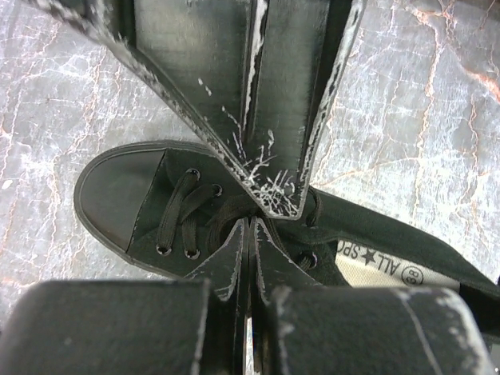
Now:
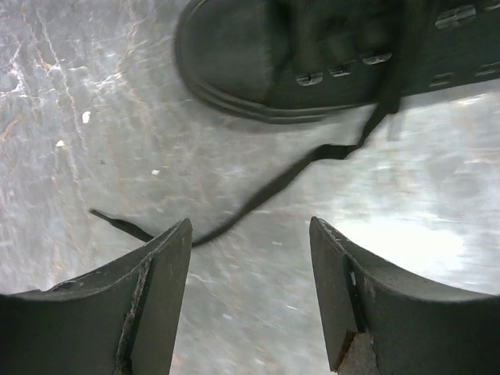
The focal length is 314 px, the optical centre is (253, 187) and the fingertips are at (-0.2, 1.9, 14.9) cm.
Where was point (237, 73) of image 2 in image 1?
[109, 221]
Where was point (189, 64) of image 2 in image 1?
[81, 195]
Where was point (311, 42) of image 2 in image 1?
[173, 225]
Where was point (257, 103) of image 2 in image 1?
[120, 248]
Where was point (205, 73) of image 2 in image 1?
[86, 209]
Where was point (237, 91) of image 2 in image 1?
[106, 233]
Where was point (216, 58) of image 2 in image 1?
[100, 202]
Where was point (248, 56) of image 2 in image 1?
[123, 212]
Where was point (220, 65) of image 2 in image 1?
[100, 208]
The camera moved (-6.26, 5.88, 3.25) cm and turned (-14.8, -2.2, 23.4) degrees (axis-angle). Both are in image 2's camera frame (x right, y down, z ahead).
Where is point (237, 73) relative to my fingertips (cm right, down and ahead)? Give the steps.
In image 1: (109, 221)
Lens distortion: small
With the camera's turn undone = (109, 221) rotated by (14.8, 2.2, -23.4) degrees = (134, 192)
Parallax in y = 192 − 73 = 119 px
Pixels from centre = 192 − 187 = 5 px
Depth = (focal length × move down − pixels from centre × move ahead) ÷ parallax = (314 × 5.88 − 5 × 3.25) ÷ 119 = (1846.32 − 16.25) ÷ 119 = 1830.07 ÷ 119 = 15.4 cm
Right of the camera = (x − centre x) × depth ÷ focal length = (237 − 253) × 15.4 ÷ 314 = -0.8 cm
Down from the camera = (y − centre y) × depth ÷ focal length = (73 − 187) × 15.4 ÷ 314 = -5.6 cm
From the fingertips = (right, down, depth) − fingertips = (-0.8, -5.6, 15.4) − (-0.2, 1.9, 14.9) = (-0.6, -7.5, 0.5) cm
Is that point where the fingertips would close? no
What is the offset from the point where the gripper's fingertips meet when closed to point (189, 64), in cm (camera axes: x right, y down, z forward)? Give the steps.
In image 1: (81, 195)
Lens distortion: small
With the camera's turn undone = (81, 195) rotated by (14.8, 2.2, -23.4) degrees = (97, 181)
Parallax in y = 181 − 64 = 117 px
Pixels from centre = 181 − 187 = -6 px
Depth = (focal length × move down − pixels from centre × move ahead) ÷ parallax = (314 × 5.88 − (-6) × 3.25) ÷ 117 = (1846.32 − (-19.5)) ÷ 117 = 1865.82 ÷ 117 = 15.9 cm
Right of the camera = (x − centre x) × depth ÷ focal length = (189 − 253) × 15.9 ÷ 314 = -3.2 cm
Down from the camera = (y − centre y) × depth ÷ focal length = (64 − 187) × 15.9 ÷ 314 = -6.2 cm
From the fingertips = (right, down, depth) − fingertips = (-3.2, -6.2, 15.9) − (-0.2, 1.9, 14.9) = (-3.0, -8.1, 1.0) cm
Is that point where the fingertips would close? no
